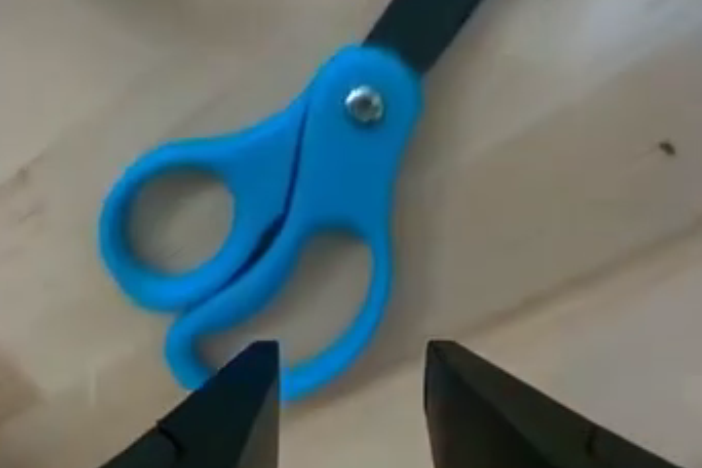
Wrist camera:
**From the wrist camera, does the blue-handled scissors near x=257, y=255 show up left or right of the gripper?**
left

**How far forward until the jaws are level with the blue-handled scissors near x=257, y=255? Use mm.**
about 20mm

